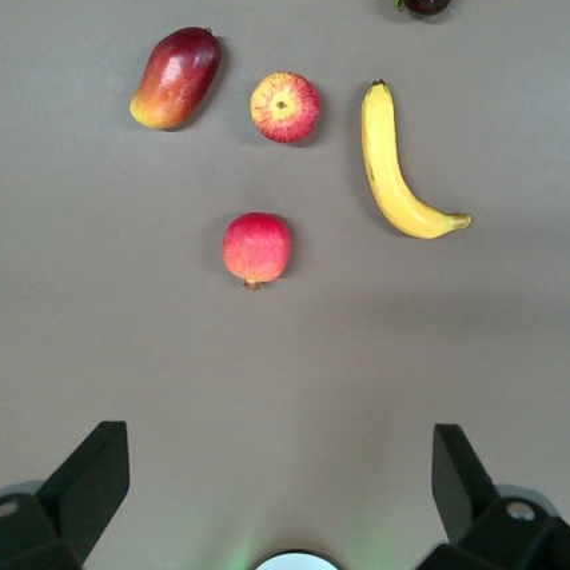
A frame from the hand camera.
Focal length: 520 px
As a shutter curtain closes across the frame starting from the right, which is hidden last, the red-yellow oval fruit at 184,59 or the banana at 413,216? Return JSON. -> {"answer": "the red-yellow oval fruit"}
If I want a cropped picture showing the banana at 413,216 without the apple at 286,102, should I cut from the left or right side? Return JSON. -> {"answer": "left"}
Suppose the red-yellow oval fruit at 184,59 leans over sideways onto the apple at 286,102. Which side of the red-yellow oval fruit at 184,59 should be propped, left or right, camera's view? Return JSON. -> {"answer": "right"}
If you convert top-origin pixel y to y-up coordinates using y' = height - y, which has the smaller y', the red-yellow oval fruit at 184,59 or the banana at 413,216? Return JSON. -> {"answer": "the banana"}
